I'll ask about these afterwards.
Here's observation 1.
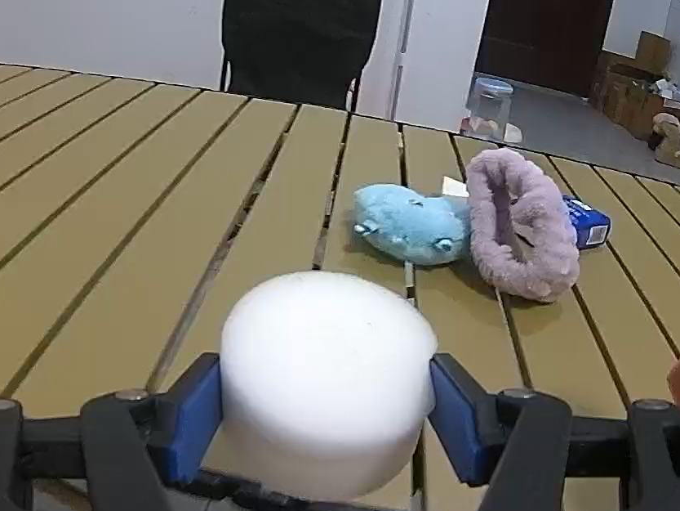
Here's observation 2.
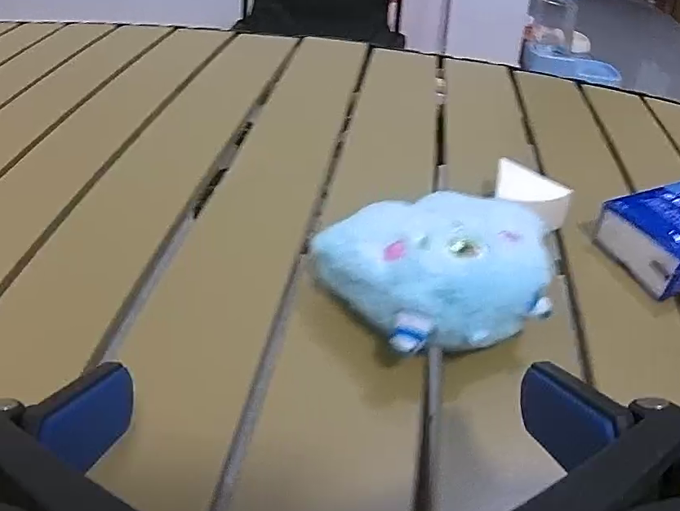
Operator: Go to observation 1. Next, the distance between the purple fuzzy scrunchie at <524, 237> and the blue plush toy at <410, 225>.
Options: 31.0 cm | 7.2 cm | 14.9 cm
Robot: 7.2 cm
